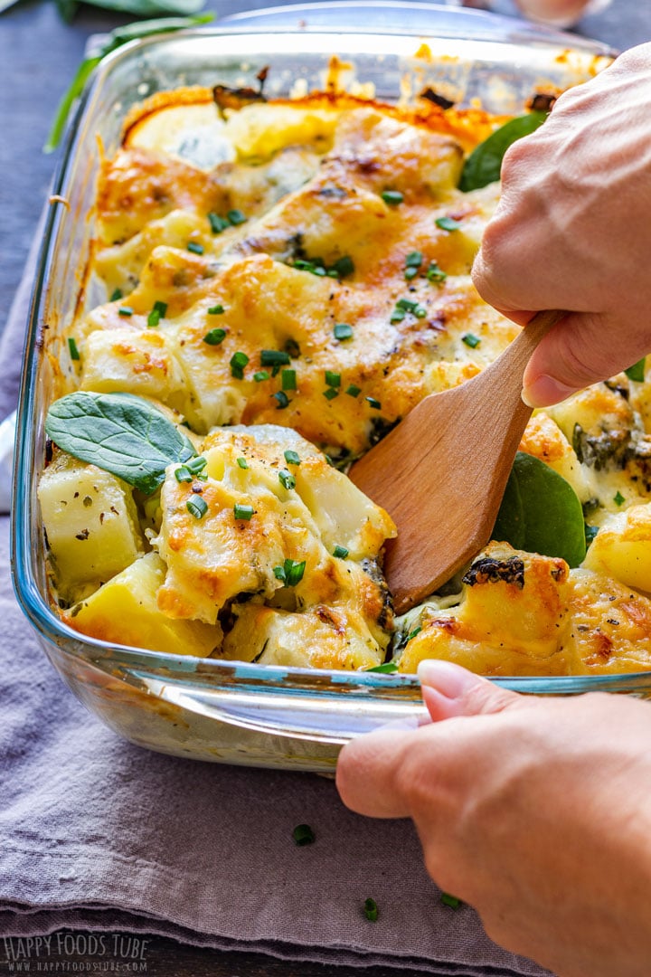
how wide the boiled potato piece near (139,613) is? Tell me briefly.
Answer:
Approximately 2.4 cm.
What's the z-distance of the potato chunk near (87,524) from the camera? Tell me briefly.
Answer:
41.7 cm from the camera.
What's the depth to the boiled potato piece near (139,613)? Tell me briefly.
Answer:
Roughly 40.1 cm from the viewpoint.
